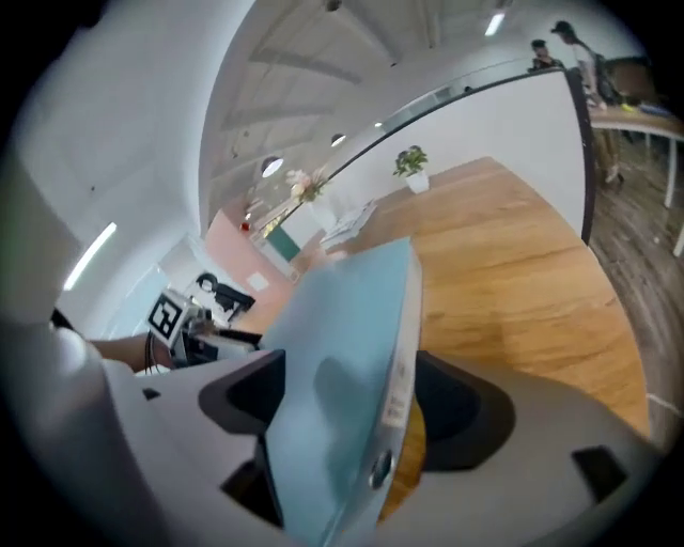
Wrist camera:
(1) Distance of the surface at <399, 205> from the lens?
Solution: 511 mm
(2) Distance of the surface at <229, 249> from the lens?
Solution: 428 mm
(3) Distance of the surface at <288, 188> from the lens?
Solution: 5957 mm
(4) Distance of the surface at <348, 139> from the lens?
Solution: 4733 mm
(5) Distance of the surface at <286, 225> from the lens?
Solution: 1215 mm
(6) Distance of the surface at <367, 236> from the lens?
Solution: 472 mm
